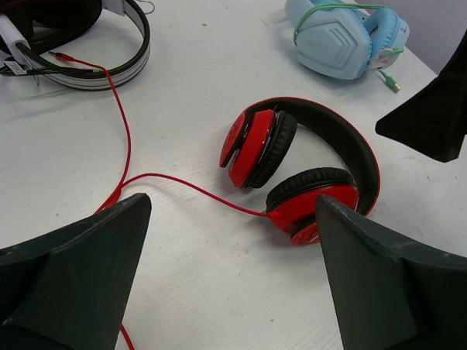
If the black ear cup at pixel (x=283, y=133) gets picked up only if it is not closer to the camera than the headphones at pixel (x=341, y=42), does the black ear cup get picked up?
No.

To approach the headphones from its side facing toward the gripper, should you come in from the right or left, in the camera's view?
Left.

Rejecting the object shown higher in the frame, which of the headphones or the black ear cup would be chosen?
The black ear cup.

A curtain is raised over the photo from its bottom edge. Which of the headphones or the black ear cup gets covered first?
The black ear cup.

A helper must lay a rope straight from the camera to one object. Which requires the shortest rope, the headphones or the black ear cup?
The black ear cup.

